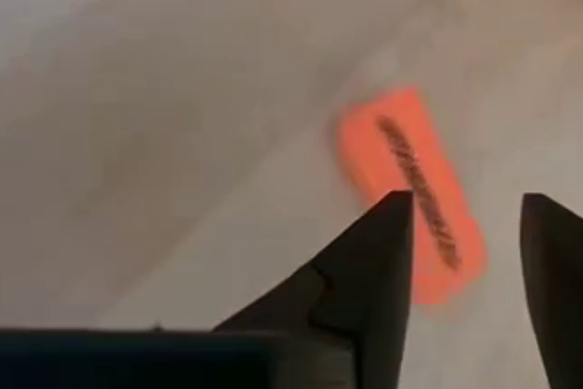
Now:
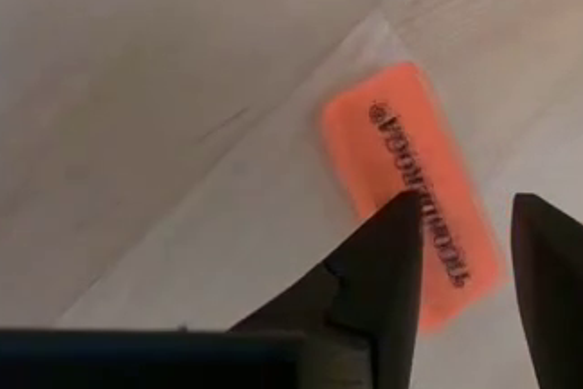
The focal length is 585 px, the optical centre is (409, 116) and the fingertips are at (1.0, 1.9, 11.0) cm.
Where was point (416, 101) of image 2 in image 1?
[416, 117]
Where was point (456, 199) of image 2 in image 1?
[450, 195]
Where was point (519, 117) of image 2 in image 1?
[503, 128]
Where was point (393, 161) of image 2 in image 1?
[397, 165]
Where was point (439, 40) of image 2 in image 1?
[435, 67]
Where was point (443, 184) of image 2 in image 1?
[439, 183]
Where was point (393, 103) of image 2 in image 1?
[397, 118]
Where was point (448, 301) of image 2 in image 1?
[442, 283]
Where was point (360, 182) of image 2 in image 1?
[370, 183]
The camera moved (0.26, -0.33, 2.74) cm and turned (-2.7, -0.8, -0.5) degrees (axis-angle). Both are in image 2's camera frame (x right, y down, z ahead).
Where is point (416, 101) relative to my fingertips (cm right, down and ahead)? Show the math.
Match in image 1: (416, 117)
Lens distortion: small, but the parallax is too slight for a reliable depth
Depth ≈ 11.3 cm
Right of the camera = (x − centre x) × depth ÷ focal length = (416 − 409) × 11.3 ÷ 585 = 0.1 cm
Down from the camera = (y − centre y) × depth ÷ focal length = (101 − 116) × 11.3 ÷ 585 = -0.3 cm
From the fingertips = (right, down, depth) − fingertips = (0.1, -0.3, 11.3) − (1.0, 1.9, 11.0) = (-0.9, -2.2, 0.3) cm
Is that point where the fingertips would close? no
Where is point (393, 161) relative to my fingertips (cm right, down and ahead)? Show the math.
Match in image 1: (397, 165)
Lens distortion: small
Corrected for the turn = (397, 165) rotated by (2.7, 0.8, 0.5) degrees = (405, 137)
Disparity in y = 137 − 161 = -24 px
Pixels from centre = 137 − 116 = 21 px
Depth = (focal length × move down − pixels from centre × move ahead) ÷ disparity = (585 × (-0.33) − 21 × 2.74) ÷ (-24) = (-193.05 − 57.54) ÷ (-24) = -250.59 ÷ (-24) = 10.4 cm
Right of the camera = (x − centre x) × depth ÷ focal length = (393 − 409) × 10.4 ÷ 585 = -0.3 cm
Down from the camera = (y − centre y) × depth ÷ focal length = (161 − 116) × 10.4 ÷ 585 = 0.8 cm
From the fingertips = (right, down, depth) − fingertips = (-0.3, 0.8, 10.4) − (1.0, 1.9, 11.0) = (-1.3, -1.1, -0.6) cm
Is that point where the fingertips would close? maybe
